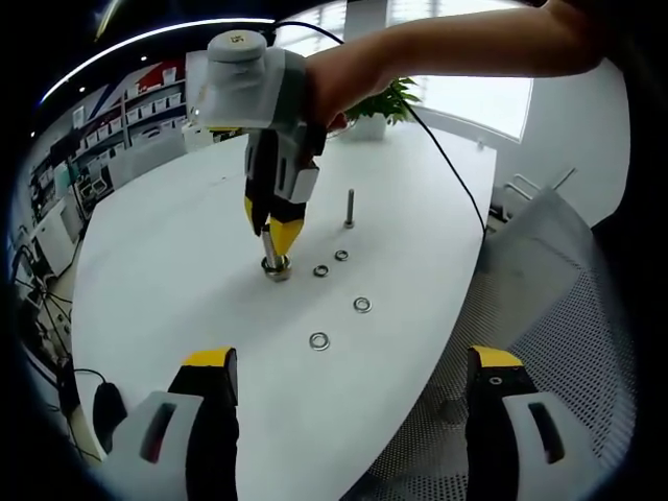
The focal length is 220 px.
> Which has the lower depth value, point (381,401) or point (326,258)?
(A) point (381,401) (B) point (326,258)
A
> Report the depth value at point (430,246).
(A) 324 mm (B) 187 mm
A
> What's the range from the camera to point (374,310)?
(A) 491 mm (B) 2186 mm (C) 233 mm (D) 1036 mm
C
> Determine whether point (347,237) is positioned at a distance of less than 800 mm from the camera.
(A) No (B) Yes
B
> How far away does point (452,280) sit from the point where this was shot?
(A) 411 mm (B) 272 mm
B
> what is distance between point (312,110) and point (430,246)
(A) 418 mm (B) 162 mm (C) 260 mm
C
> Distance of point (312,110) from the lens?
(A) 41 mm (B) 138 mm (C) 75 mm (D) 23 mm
B
